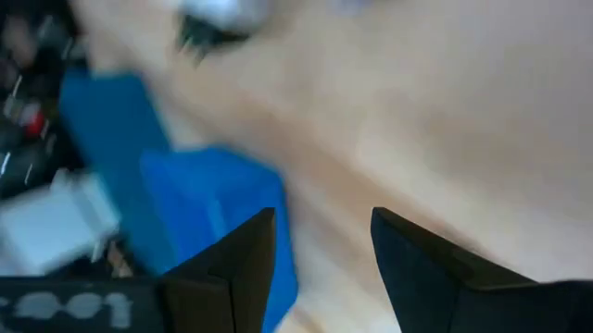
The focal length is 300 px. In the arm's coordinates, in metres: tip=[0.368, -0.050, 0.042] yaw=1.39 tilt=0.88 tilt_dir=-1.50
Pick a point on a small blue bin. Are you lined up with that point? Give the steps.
Small blue bin: pixel (210, 186)
Going straight down, the gripper lands at: (404, 173)
Gap right in the picture ~ -0.086 m
Gap up in the picture ~ -0.025 m
Picture right, in the arm's axes = (cos(yaw), sin(yaw)) = (cos(1.39), sin(1.39)) = (0.180, 0.984)
Picture up, in the arm's axes = (-sin(yaw), cos(yaw)) = (-0.984, 0.180)
Move = gap right * picture right + gap up * picture up = -0.086 * (0.180, 0.984) + (-0.025) * (-0.984, 0.180) = (0.009, -0.089) m
Goal = tip + move = (0.368, -0.050) + (0.009, -0.089) = (0.377, -0.139) m
Length of the move = sqrt(0.009**2 + (-0.089)**2) = 0.089 m
Lined up (within 0.02 m)? 0.089 >= 0.02, so no
